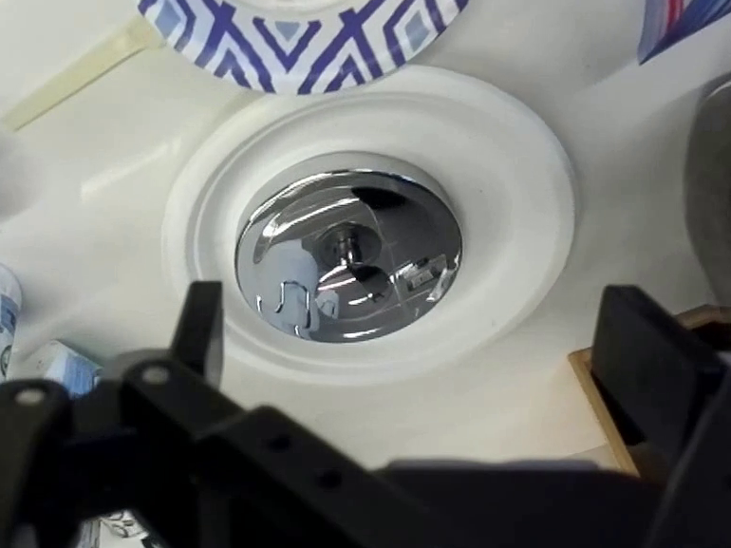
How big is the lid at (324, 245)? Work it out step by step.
Actual size ≈ 12.5 cm
Edges: (239, 237), (459, 260)
Apparent size = √((459 − 239)² + (260 − 237)²) = 221 px
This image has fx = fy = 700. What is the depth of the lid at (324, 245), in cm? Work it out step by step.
Distance from the camera = focal length × actual size / apparent size = 700 × 12.5 / 221 = 39.6 cm
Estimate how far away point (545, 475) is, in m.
0.095
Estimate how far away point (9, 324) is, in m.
0.388
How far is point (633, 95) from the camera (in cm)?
34.8
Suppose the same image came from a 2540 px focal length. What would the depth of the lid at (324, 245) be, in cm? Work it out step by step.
Distance from the camera = focal length × actual size / apparent size = 2540 × 12.5 / 221 = 143.7 cm
